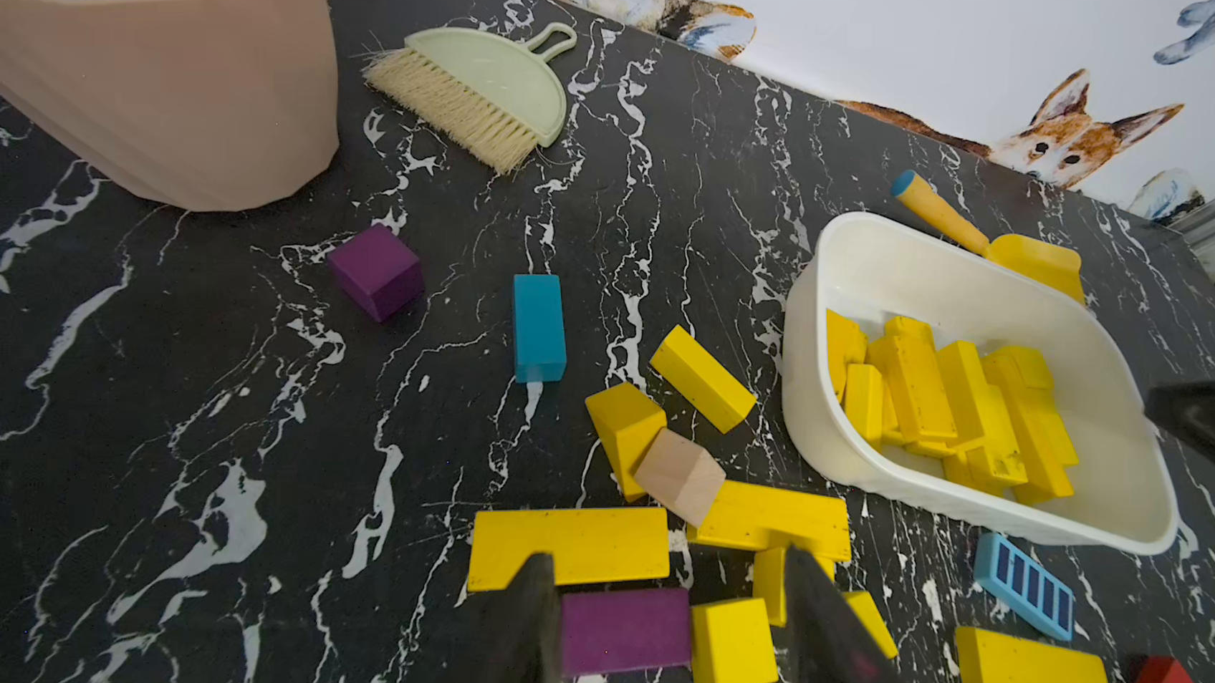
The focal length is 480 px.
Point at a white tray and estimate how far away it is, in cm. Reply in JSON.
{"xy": [881, 272], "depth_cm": 34.4}
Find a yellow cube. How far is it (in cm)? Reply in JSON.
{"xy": [733, 642], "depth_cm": 20.9}
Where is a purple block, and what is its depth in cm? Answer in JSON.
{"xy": [627, 630], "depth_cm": 21.1}
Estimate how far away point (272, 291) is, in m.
0.244
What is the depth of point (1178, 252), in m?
0.575
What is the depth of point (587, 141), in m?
0.359
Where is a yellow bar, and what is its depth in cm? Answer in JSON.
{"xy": [604, 543], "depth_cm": 22.4}
